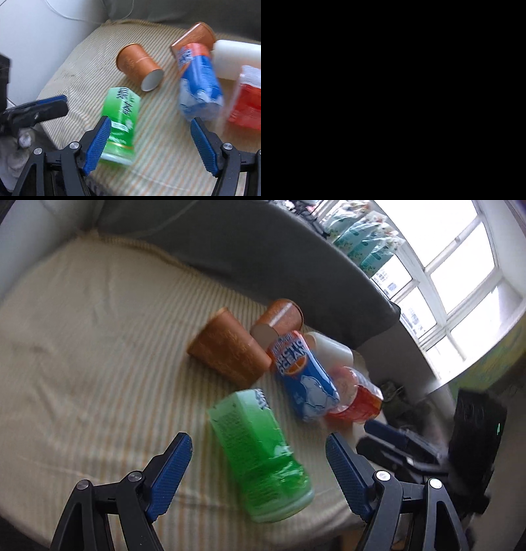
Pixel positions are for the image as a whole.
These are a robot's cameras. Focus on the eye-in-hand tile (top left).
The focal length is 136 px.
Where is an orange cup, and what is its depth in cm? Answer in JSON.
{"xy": [139, 67], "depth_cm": 23.1}
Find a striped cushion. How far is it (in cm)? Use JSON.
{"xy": [159, 175], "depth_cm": 15.8}
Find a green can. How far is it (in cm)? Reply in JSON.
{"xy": [119, 127], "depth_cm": 16.9}
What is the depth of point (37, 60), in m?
0.391
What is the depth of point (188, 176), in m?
0.146
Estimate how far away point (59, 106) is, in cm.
12.2
